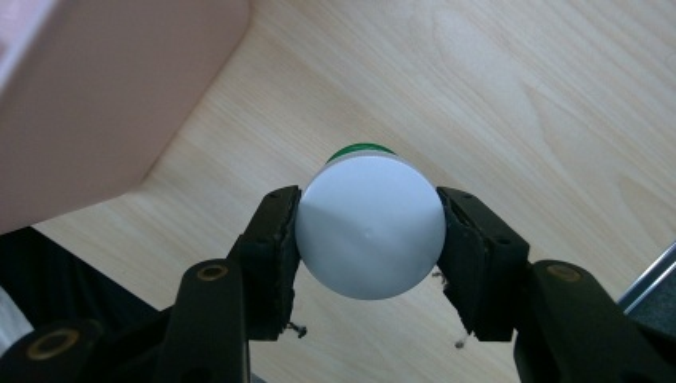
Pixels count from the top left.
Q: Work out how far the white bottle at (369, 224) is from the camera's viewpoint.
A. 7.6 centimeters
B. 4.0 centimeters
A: A.
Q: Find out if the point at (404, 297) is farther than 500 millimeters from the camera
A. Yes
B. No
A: B.
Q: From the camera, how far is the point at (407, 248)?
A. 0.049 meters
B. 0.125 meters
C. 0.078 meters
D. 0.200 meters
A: C.
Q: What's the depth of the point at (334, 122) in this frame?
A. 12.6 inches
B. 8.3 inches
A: B.
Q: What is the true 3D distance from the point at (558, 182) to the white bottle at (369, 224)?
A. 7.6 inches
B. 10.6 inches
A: A.
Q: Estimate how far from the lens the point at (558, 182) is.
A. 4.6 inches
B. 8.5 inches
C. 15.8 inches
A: B.
